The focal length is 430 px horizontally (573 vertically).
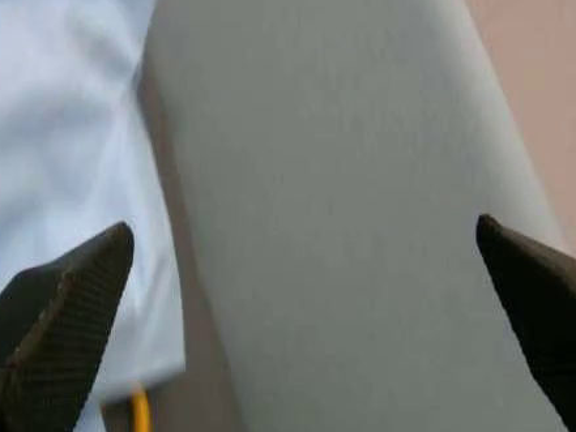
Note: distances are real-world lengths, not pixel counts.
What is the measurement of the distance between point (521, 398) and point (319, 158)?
0.892 feet

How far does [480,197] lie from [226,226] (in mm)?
287

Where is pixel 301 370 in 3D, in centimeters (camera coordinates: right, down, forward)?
(1.4, 13.0, 47.5)

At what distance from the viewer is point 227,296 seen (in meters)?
0.519

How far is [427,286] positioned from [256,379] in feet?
0.685

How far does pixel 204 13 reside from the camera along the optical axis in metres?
0.575

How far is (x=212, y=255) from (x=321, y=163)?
163 mm

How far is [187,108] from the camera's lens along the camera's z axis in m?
0.569

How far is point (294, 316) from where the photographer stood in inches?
19.04

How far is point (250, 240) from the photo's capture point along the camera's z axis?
0.514 m

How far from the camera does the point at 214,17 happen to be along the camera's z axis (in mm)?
568

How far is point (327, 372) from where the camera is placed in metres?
0.464

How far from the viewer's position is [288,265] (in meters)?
0.493

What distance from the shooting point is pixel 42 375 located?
3.02 inches

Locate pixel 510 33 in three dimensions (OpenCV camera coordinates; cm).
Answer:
(23.3, -14.4, 46.0)

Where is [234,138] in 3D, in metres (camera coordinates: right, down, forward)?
(-0.068, -0.072, 0.536)

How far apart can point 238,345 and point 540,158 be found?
360mm

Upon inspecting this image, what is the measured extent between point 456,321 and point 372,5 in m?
0.277
